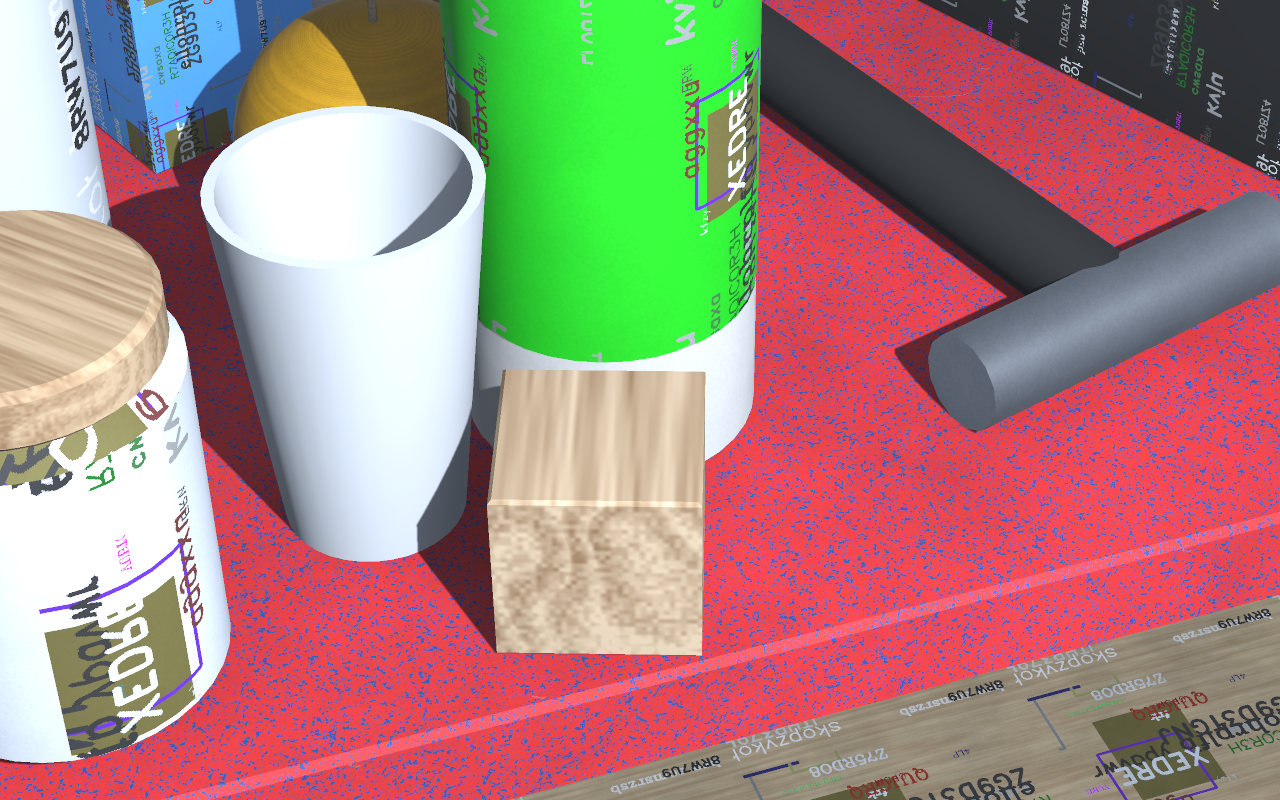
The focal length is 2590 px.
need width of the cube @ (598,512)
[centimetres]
4.9
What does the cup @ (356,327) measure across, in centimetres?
5.6
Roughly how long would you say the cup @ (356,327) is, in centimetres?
11.0
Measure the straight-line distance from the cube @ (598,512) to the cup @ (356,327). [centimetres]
6.9
